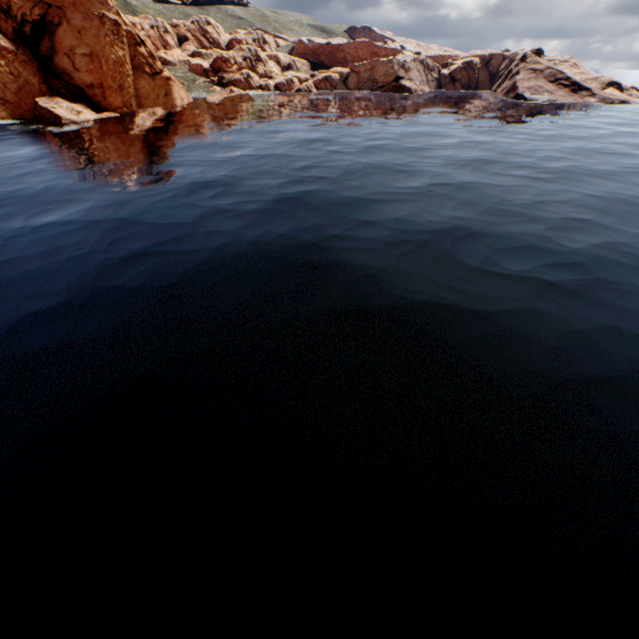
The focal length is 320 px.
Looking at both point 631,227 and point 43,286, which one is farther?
point 631,227

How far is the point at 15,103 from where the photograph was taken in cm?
4725

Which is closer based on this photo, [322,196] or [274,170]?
[322,196]

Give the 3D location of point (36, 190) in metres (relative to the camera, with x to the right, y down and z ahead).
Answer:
(-22.15, -10.12, 25.00)

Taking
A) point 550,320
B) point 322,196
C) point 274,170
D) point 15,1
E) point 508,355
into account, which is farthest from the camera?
point 15,1

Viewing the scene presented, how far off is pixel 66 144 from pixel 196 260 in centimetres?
3457

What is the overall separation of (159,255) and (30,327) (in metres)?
6.70

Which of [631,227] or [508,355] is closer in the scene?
[508,355]

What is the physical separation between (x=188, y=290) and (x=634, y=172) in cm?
4347

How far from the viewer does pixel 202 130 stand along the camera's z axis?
1761 inches

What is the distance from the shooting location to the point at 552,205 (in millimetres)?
24438

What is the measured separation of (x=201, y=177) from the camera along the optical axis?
28188 mm

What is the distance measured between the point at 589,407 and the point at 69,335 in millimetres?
18771

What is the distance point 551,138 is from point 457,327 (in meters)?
48.5

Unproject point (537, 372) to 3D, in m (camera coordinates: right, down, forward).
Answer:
(7.80, 1.91, 11.43)

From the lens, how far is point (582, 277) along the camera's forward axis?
16516mm

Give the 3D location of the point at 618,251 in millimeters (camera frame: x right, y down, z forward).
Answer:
(17593, -4024, 18797)

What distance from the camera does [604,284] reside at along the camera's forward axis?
52.6ft

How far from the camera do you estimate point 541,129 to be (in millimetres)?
49844

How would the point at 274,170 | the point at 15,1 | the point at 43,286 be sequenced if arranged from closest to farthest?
the point at 43,286 → the point at 274,170 → the point at 15,1

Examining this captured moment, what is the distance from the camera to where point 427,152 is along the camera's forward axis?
37.0 m

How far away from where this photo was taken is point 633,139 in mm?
45031

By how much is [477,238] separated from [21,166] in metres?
40.2
